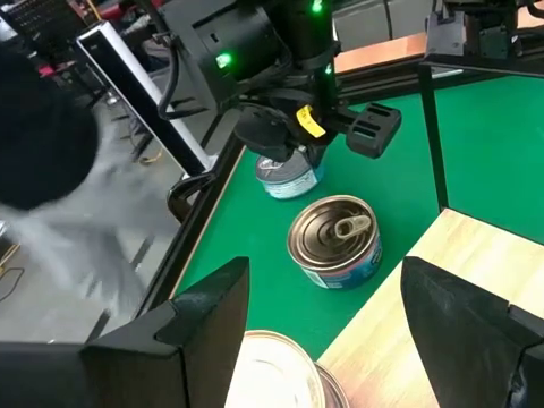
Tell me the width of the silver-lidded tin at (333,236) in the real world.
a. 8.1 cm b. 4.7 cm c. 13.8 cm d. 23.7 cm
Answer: a. 8.1 cm
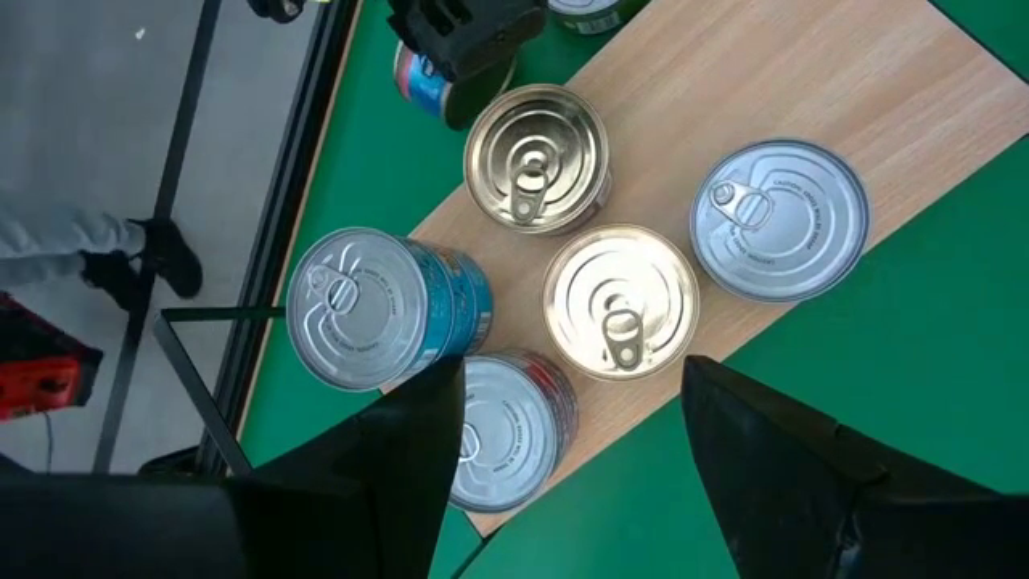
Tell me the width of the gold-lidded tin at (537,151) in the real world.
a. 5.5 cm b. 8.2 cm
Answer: b. 8.2 cm
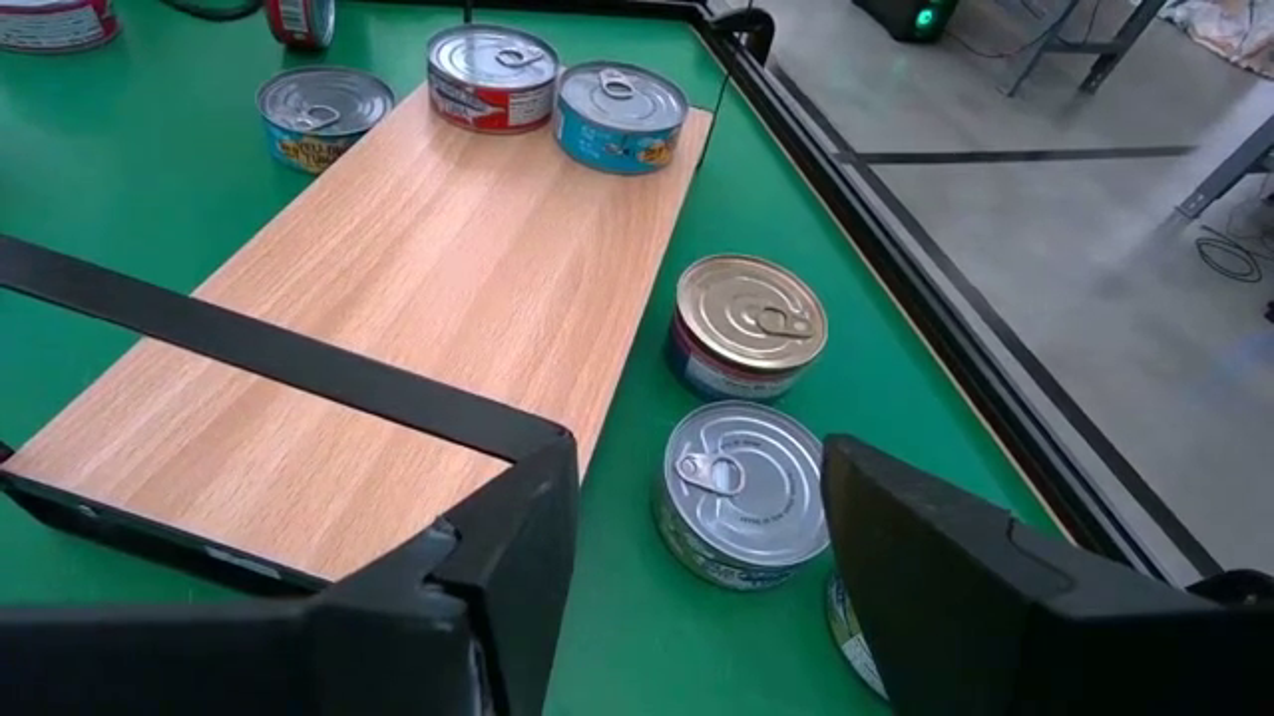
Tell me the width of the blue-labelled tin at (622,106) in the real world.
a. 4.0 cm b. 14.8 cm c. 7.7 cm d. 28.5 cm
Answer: c. 7.7 cm
